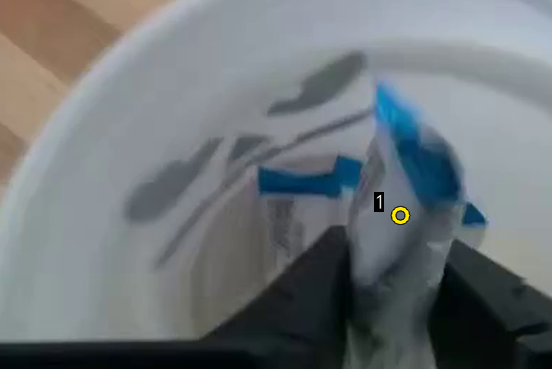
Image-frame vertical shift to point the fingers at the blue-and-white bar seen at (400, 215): up
